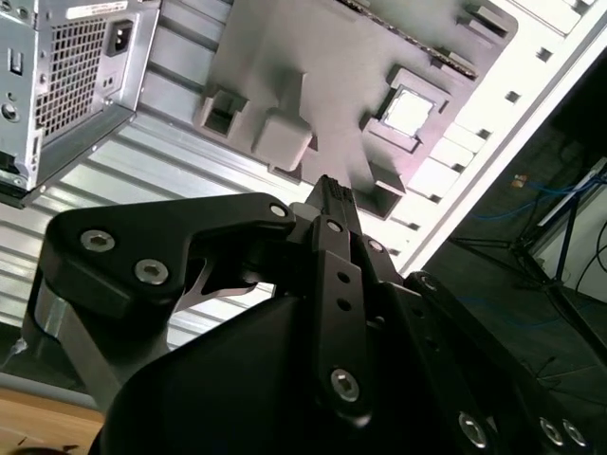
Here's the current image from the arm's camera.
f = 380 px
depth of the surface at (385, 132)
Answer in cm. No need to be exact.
35
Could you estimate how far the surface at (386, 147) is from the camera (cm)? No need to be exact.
37
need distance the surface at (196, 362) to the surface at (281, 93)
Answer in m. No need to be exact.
0.31
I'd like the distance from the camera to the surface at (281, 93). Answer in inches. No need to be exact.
13
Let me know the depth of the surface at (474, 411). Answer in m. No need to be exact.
0.07
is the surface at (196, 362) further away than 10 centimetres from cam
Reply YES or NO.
NO.
